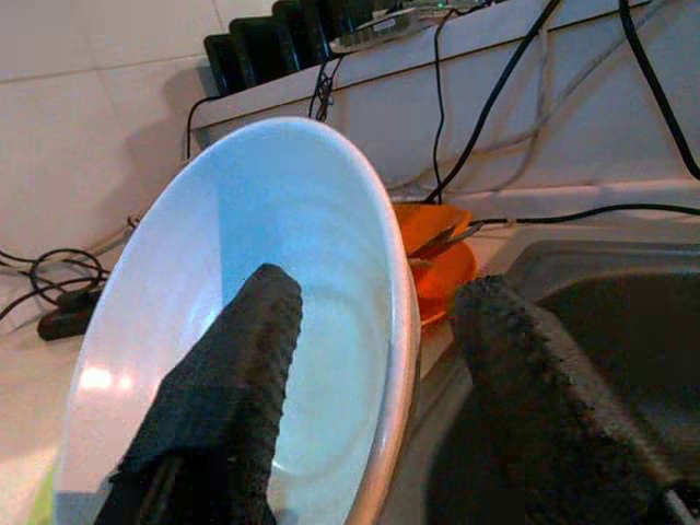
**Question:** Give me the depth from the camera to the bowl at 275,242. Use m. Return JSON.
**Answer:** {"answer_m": 0.190}

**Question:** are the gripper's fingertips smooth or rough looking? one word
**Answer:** rough

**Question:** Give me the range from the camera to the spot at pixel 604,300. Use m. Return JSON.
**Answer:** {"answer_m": 0.385}

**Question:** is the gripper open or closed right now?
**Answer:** it's open, with a wide gap between the two fingers.

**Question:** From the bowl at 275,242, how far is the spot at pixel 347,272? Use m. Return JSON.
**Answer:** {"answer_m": 0.046}

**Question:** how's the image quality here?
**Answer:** a bit grainy and soft

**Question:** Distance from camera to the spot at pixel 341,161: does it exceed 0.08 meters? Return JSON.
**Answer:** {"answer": true}

